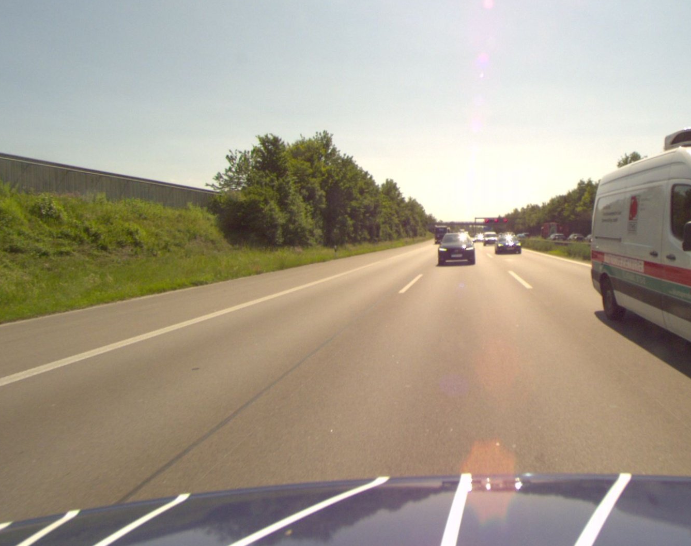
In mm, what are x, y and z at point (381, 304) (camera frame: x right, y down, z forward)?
(999, 768, 11639)

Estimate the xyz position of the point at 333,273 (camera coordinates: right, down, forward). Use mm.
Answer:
(-282, -8, 23288)

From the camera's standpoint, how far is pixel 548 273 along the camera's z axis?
16915mm

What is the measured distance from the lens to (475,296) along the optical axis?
11.9m

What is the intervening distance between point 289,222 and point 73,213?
55.1ft

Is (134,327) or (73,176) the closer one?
(134,327)

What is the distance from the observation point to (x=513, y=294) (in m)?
11.5

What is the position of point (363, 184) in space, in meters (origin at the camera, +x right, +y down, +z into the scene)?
(3.19, -12.42, 67.06)

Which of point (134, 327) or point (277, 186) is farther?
point (277, 186)

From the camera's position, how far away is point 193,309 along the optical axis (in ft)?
44.3

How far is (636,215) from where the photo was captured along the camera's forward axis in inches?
297

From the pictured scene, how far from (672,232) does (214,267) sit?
21.7 metres

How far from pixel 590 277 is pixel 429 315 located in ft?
11.0

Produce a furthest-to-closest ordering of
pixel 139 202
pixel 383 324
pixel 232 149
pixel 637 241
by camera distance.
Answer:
pixel 232 149 → pixel 139 202 → pixel 383 324 → pixel 637 241

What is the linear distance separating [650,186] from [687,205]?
29.6 inches

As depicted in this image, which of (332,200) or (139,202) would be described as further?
(332,200)

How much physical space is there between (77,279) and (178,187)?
1706 cm

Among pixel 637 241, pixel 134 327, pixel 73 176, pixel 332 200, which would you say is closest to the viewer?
pixel 637 241

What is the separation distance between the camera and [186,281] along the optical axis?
19732 millimetres

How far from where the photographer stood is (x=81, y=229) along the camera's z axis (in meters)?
23.4

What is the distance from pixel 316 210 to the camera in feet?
155

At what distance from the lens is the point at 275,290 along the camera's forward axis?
55.8ft

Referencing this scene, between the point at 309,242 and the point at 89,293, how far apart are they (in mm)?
28324
